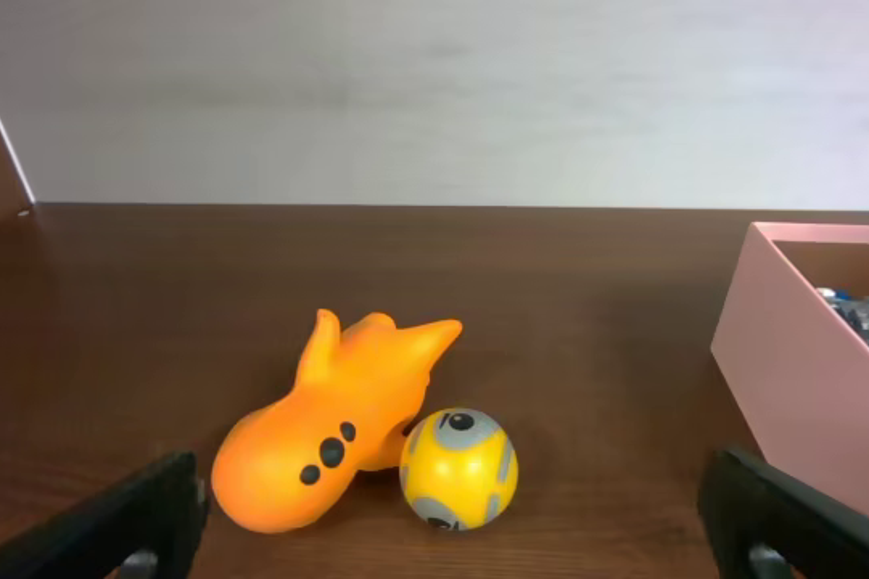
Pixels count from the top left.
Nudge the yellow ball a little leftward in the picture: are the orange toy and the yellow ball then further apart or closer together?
closer together

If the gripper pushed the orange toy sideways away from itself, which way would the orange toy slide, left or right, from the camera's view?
left

